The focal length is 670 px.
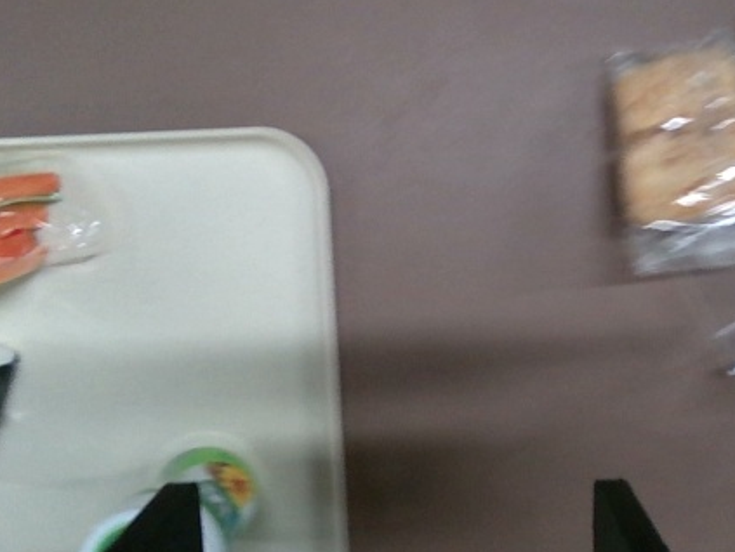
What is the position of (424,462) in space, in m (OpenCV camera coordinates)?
(0.031, 0.100, 0.361)

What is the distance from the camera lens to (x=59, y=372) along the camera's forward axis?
1.226 ft

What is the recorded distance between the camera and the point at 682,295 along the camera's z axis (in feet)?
1.121

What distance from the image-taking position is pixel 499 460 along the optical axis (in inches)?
14.08

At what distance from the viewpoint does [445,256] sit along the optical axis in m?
0.353

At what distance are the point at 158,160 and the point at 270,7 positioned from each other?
98 millimetres

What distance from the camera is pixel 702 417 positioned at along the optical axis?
0.345m

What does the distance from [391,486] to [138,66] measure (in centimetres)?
25.9

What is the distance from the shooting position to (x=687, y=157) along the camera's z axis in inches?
11.76

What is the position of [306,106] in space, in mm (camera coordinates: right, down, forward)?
(-31, -89, 354)

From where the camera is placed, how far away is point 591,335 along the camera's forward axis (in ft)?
1.142

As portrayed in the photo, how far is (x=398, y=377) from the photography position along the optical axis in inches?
14.16

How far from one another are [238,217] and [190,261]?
3.4cm

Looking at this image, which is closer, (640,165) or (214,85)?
(640,165)

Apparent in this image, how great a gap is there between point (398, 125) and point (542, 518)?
0.225 meters

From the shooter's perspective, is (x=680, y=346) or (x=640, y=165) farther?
(x=680, y=346)
